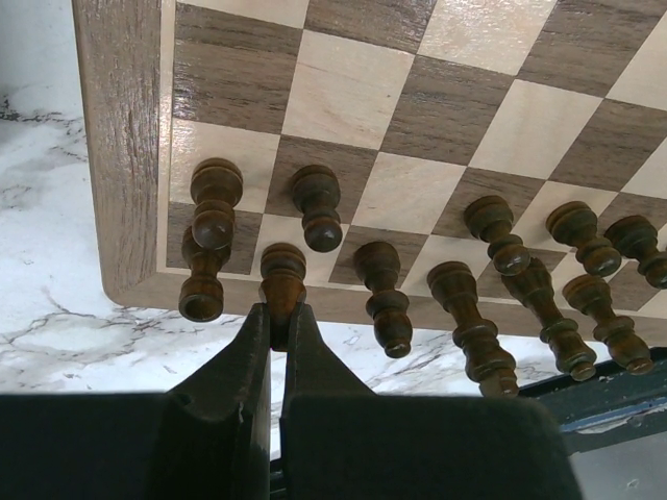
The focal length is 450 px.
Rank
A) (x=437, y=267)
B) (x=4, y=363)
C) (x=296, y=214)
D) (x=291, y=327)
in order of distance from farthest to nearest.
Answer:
(x=4, y=363), (x=437, y=267), (x=296, y=214), (x=291, y=327)

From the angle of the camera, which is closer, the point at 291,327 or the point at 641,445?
the point at 291,327

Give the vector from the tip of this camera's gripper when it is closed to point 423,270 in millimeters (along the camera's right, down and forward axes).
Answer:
(52, -13, 32)

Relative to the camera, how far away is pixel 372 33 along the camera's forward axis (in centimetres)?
11.5

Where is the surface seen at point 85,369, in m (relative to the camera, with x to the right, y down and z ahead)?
(-0.135, 0.065, 0.236)

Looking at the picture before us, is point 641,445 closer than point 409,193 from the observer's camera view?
No

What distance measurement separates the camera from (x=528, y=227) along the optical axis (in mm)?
172

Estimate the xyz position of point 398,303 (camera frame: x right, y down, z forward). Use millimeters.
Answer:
(21, 17, 148)

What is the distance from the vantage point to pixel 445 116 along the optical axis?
0.135 m

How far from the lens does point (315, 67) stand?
0.119m

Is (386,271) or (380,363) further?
(380,363)

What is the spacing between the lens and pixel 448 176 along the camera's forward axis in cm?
15.0

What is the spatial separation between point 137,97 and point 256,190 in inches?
1.72

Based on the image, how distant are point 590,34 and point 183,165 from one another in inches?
4.63

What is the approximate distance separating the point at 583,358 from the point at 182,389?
0.135 metres

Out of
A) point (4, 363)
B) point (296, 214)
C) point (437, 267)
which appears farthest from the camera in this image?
point (4, 363)

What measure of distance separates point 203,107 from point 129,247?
6.0 centimetres

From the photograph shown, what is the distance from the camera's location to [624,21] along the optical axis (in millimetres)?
123

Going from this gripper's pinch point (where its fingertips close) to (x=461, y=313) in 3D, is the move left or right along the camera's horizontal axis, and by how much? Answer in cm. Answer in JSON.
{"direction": "right", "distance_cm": 6.2}

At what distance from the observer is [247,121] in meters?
0.126

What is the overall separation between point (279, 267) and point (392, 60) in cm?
7.5

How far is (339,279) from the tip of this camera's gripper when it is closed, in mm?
36

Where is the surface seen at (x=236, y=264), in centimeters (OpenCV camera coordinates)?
(-3.6, 0.5, 16.4)

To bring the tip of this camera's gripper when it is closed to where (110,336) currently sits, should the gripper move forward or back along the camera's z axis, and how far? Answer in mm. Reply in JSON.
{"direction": "forward", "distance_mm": 72}

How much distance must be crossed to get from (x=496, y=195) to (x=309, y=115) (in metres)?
0.072

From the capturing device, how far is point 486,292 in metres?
0.195

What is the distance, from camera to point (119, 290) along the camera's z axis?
165 millimetres
